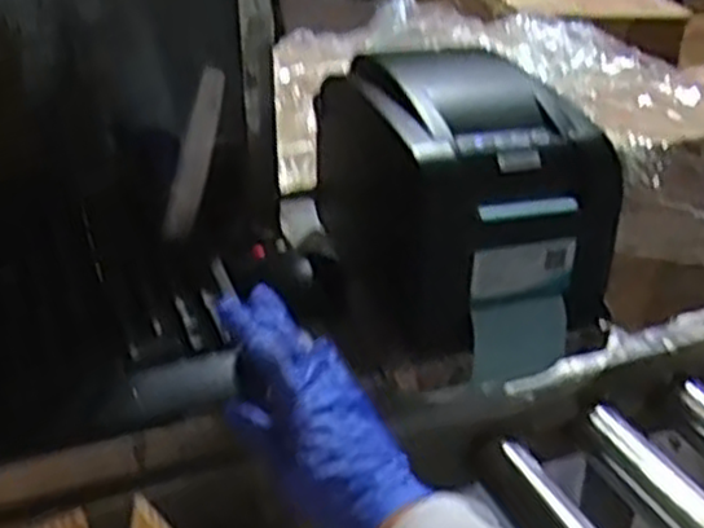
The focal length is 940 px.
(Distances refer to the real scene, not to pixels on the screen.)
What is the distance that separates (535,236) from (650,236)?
734 mm

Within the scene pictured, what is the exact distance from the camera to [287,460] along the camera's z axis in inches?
21.03

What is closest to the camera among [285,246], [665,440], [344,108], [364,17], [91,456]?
[91,456]

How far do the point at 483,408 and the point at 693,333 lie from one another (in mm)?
218

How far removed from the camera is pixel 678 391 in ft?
2.764

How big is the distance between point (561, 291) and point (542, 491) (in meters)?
0.174

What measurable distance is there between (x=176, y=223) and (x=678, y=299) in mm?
885

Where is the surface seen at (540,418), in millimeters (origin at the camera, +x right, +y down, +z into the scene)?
(163, 134, 808)

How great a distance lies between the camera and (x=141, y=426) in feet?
1.835

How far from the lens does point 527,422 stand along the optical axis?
0.812 m

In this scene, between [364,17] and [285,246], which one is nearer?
[285,246]

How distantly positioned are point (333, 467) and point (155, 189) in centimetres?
38.1

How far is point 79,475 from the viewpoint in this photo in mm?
545

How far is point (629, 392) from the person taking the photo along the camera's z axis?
85.9 cm

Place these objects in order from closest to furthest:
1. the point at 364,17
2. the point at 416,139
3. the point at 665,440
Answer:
the point at 416,139 → the point at 665,440 → the point at 364,17

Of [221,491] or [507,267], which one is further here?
[221,491]

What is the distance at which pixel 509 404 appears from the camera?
30.56 inches

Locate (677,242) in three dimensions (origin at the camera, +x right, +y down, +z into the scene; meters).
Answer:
(0.454, -0.030, 1.298)

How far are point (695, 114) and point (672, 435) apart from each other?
2.139 ft

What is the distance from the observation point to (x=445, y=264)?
610 millimetres

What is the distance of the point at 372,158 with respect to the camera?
65.6 cm

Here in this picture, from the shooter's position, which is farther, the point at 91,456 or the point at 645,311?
the point at 645,311

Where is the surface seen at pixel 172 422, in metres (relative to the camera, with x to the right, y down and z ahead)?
(-0.107, 0.095, 0.564)
